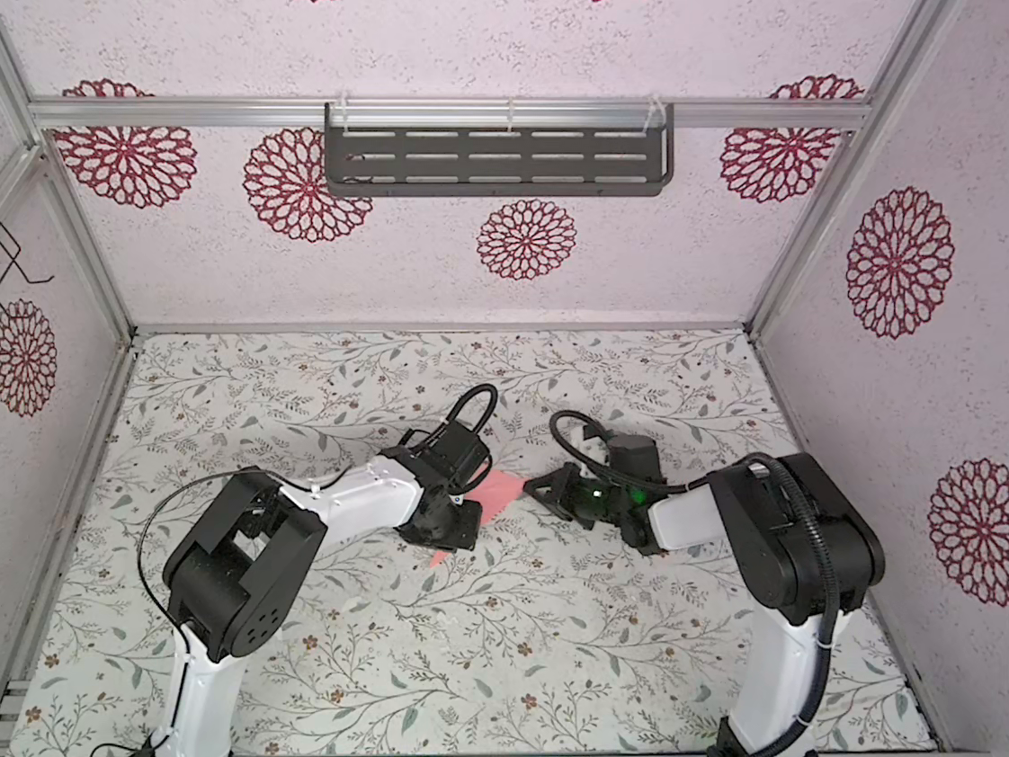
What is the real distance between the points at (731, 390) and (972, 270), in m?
0.392
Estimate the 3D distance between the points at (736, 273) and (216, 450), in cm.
95.4
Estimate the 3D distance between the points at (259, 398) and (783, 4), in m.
0.938
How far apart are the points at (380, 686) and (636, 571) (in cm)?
38.8
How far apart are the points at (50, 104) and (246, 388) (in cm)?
50.6
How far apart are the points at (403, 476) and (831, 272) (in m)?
0.841
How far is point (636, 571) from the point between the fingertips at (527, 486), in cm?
19.4
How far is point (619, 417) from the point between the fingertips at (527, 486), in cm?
21.9
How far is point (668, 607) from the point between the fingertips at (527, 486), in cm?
25.4
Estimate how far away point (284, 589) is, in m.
0.529
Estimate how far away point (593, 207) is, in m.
1.111
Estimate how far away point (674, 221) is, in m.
1.118
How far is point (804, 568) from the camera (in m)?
0.534
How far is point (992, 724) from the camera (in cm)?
78.5
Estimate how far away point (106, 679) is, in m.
0.848
